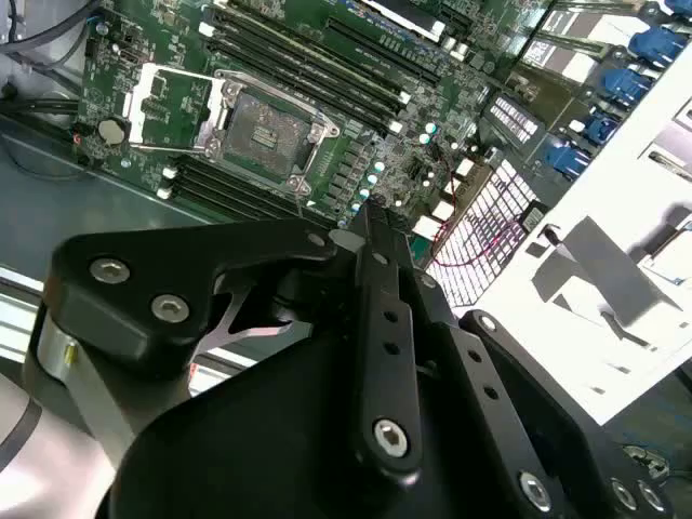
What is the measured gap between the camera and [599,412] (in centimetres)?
53.1

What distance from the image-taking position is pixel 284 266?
0.341 feet

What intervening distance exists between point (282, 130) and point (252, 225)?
0.250 metres

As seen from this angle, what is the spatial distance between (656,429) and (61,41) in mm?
2293

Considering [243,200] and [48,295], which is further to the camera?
[243,200]

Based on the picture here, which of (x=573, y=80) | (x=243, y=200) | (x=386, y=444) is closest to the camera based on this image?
(x=386, y=444)

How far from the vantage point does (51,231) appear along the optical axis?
0.928 ft

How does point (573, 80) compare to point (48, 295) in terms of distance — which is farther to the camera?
point (573, 80)

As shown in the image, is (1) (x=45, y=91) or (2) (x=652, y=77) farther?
(1) (x=45, y=91)

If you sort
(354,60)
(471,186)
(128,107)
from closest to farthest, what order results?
(128,107) < (354,60) < (471,186)

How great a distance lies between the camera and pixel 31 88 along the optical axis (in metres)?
0.347

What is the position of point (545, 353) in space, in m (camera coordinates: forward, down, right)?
(0.481, 0.108, 0.227)

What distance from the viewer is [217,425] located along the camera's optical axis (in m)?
0.060

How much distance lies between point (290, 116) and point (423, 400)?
290 mm

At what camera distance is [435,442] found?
7.5cm

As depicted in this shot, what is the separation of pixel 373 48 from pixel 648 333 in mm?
268

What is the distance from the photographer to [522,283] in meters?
0.228

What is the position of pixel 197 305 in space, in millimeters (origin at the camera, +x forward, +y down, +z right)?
(76, 8, -26)

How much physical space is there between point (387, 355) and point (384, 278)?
33 mm

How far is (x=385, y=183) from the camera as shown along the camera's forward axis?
36.1 cm

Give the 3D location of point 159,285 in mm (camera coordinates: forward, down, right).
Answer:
(76, 5, -33)

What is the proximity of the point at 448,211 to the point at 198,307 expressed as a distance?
0.290m

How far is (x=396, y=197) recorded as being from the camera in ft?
1.197
